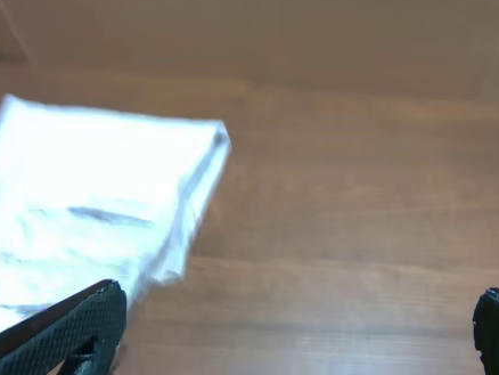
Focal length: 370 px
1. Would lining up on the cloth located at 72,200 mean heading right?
No.
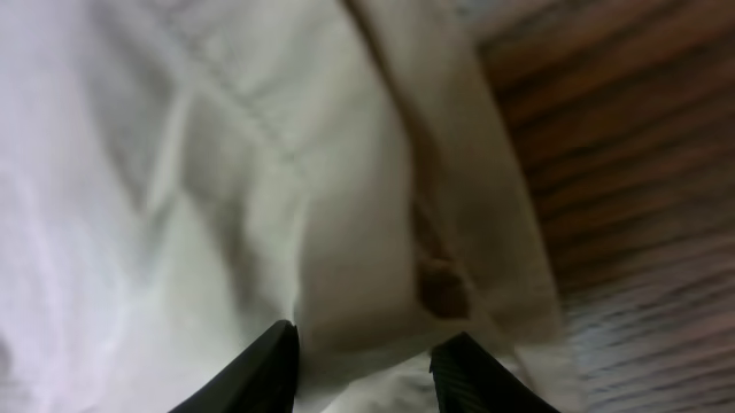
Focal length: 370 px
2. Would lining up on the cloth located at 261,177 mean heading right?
No.
